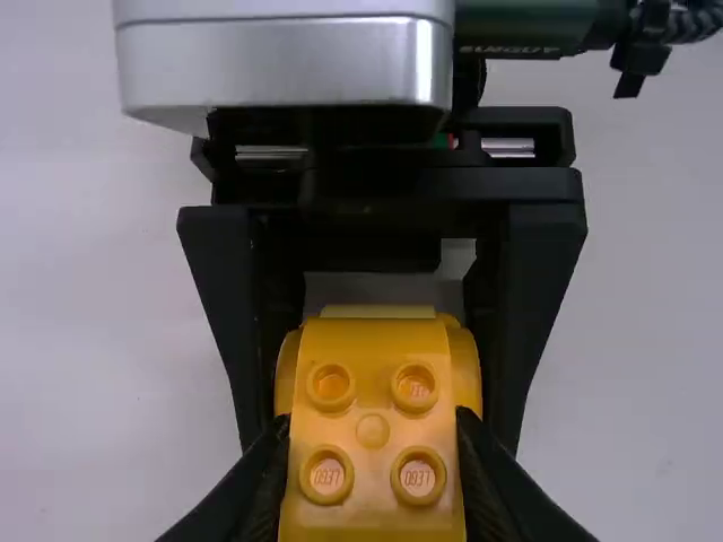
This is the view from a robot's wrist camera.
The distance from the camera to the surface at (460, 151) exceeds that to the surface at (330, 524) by 3 centimeters.
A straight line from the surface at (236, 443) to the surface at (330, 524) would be 7 centimeters long.
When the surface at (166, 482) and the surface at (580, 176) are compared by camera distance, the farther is the surface at (166, 482).
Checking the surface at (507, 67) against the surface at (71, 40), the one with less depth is the surface at (507, 67).
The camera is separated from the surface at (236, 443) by 14 centimeters.
